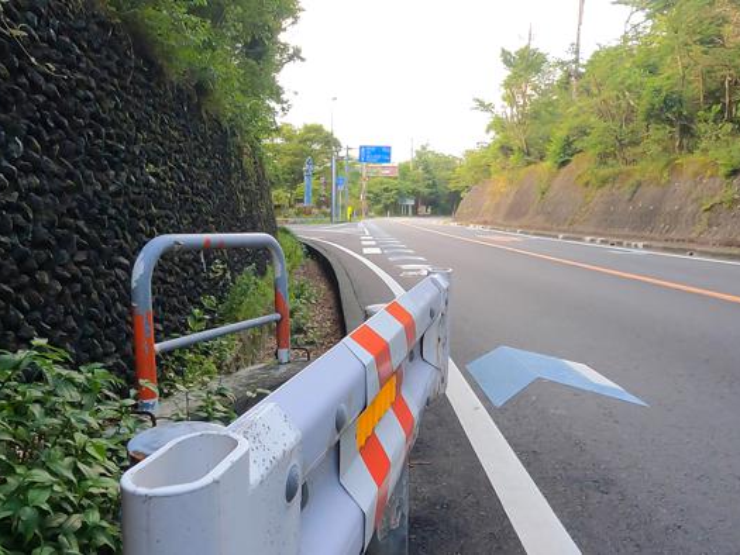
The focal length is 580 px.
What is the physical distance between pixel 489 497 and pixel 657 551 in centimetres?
64

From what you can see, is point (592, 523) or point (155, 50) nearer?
point (592, 523)

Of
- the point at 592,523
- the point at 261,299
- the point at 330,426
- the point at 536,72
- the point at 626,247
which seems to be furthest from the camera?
the point at 536,72

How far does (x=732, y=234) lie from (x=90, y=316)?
16.2 m

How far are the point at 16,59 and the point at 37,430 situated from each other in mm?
2184

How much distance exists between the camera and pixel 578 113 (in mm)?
28703

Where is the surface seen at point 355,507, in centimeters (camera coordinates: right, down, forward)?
(-4, 57, 142)

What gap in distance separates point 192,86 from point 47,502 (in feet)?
16.9

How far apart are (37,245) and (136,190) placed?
3.98 ft

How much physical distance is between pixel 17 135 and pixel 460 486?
275cm

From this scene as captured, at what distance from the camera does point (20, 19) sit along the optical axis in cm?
299

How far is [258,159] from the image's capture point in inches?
394

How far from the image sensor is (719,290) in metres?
7.88

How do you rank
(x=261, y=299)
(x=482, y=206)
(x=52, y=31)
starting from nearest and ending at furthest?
(x=52, y=31), (x=261, y=299), (x=482, y=206)

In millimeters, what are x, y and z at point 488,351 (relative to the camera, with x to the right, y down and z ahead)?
(1029, 646, 5088)

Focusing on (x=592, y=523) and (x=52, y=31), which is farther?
(x=52, y=31)

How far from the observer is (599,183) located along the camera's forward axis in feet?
81.9

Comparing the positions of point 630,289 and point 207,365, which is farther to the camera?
point 630,289

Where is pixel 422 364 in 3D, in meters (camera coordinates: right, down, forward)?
(0.24, 0.40, 2.65)

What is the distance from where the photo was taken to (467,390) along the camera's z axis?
13.1ft

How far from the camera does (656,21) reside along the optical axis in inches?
787

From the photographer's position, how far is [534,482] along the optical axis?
8.63ft

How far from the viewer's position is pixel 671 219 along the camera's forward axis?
18.6 metres
